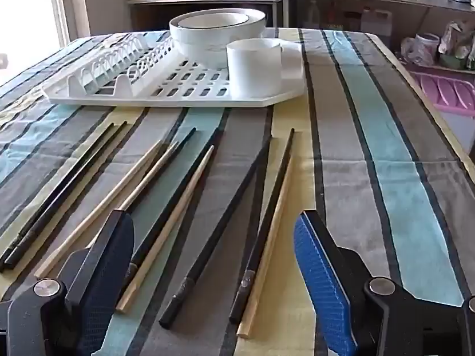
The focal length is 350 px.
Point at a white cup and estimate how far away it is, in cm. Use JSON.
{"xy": [253, 59], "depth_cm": 40.5}
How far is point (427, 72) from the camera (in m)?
1.459
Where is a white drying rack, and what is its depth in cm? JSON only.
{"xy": [142, 83], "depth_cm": 49.0}
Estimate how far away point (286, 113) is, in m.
0.411
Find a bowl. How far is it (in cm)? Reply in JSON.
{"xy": [202, 34], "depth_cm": 48.9}
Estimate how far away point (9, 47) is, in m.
2.732
